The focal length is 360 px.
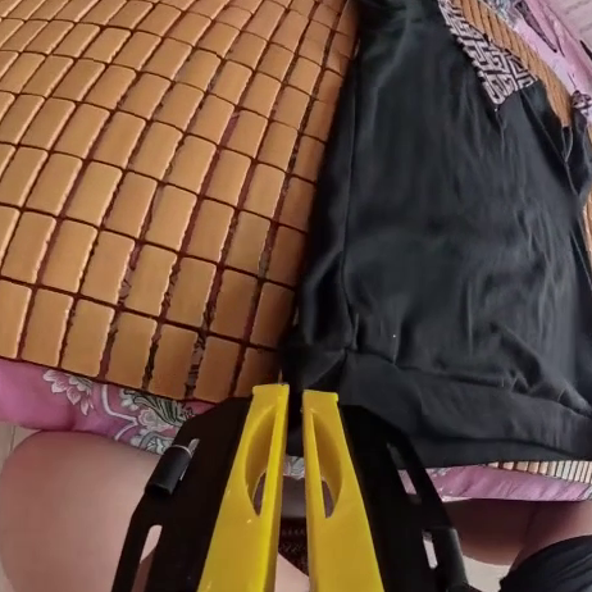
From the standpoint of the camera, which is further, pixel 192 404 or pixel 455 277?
pixel 455 277

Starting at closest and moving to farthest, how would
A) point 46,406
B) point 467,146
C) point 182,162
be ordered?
point 46,406, point 182,162, point 467,146

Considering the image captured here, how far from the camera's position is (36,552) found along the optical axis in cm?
12.1

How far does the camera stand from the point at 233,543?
0.061m

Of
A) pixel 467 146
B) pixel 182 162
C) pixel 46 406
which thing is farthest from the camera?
pixel 467 146

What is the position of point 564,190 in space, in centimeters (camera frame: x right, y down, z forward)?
(36.5, -16.9, 41.9)

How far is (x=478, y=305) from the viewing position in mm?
277

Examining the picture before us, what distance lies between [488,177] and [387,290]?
0.200m

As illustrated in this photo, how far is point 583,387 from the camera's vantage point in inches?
13.20

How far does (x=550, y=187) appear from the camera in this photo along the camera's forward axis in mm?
405

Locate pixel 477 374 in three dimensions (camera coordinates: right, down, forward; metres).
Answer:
(0.143, 0.056, 0.258)

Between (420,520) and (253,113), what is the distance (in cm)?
25.0

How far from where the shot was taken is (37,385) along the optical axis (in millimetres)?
158

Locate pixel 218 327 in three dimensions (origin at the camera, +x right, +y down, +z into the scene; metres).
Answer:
(-0.041, 0.016, 0.190)

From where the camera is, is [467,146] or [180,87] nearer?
[180,87]

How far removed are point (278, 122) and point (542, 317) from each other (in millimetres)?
308

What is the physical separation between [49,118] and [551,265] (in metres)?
0.471

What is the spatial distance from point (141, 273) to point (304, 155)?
13.1 cm

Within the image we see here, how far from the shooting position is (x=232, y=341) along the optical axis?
0.193 m

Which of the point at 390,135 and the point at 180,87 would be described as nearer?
the point at 180,87

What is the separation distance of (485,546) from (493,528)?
0.134 feet

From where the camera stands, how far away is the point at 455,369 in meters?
0.250

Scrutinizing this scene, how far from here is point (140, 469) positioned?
17.1cm
